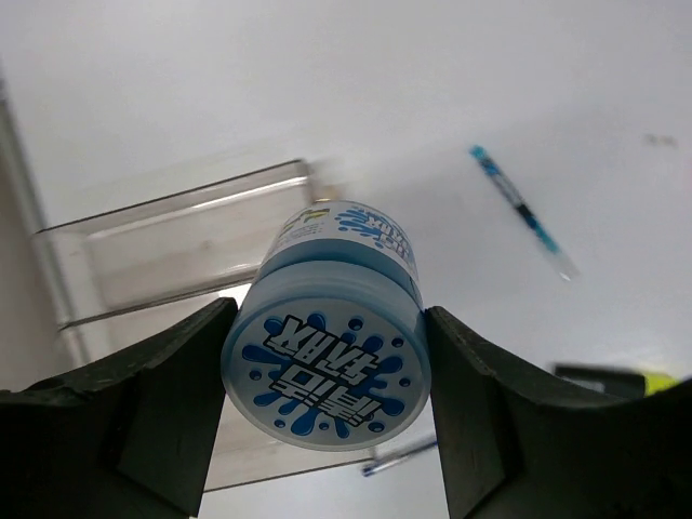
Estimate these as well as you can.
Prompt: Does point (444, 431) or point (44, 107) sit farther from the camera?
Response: Measured from the camera, the farther of point (444, 431) and point (44, 107) is point (44, 107).

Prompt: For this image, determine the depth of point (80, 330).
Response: The distance between the lens and point (80, 330) is 39.7 cm.

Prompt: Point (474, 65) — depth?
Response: The distance from the camera to point (474, 65) comes out to 35.9 cm.

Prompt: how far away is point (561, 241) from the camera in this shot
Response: Measured from the camera, point (561, 241) is 36.6 cm away.

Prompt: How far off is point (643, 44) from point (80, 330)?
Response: As the crow flies, point (80, 330) to point (643, 44) is 55.8 cm.

